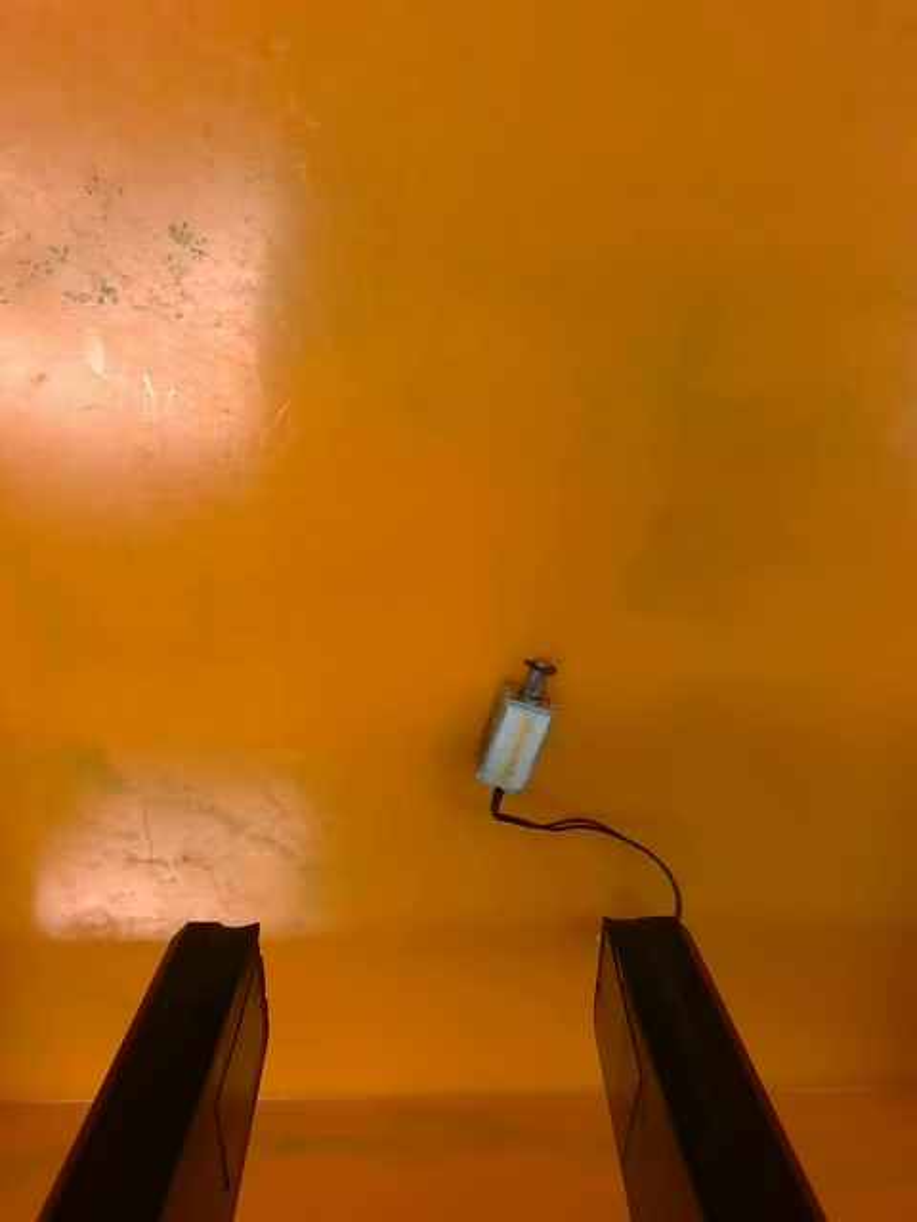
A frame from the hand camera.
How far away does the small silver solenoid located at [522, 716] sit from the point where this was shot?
Around 15.7 centimeters.
